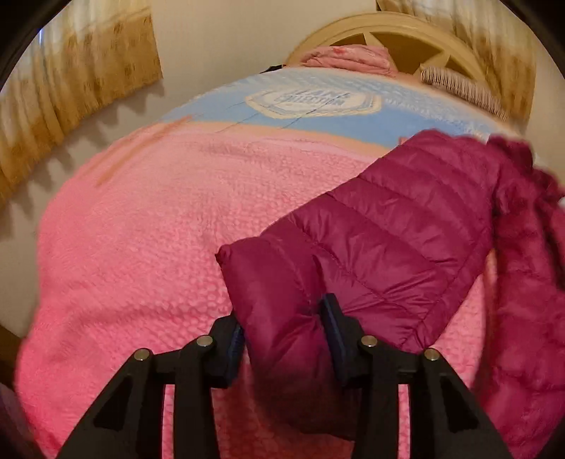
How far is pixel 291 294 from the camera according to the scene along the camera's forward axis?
0.349 feet

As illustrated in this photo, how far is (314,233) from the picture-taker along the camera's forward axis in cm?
14.9

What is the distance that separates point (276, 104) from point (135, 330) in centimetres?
47.3

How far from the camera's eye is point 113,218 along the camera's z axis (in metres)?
0.202

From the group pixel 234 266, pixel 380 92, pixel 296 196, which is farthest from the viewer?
pixel 380 92

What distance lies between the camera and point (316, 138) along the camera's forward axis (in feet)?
0.914

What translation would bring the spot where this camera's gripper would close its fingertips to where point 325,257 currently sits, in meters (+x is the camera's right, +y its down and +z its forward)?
(0.025, -0.026, 0.003)

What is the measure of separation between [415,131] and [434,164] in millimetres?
171

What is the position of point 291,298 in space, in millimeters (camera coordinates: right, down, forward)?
(3, 27, 105)

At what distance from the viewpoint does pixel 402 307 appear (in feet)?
0.368

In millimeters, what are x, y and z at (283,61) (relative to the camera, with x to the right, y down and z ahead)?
(-8, -1570, 1395)

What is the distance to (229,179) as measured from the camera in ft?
0.729

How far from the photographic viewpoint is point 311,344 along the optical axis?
0.300 ft

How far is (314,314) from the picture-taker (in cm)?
10.5

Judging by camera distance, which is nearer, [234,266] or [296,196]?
[234,266]

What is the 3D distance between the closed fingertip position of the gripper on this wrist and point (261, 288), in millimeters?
31

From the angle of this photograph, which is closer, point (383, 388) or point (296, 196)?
point (383, 388)

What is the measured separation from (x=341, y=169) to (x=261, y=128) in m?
0.170

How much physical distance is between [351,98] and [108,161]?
1.885 ft

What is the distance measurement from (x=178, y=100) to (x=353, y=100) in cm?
140.0

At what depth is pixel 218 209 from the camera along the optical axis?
19.2 centimetres

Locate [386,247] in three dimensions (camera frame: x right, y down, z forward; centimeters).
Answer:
(7.0, 0.3, 13.8)

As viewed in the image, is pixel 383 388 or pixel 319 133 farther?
pixel 319 133

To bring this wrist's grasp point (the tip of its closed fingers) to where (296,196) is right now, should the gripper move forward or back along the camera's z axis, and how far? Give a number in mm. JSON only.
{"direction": "forward", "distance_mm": 66}

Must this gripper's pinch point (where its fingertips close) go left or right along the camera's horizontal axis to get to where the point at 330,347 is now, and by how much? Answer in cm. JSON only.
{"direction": "right", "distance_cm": 2.0}

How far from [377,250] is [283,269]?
6.6 centimetres

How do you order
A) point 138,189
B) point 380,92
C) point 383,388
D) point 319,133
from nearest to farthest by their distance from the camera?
point 383,388
point 138,189
point 319,133
point 380,92
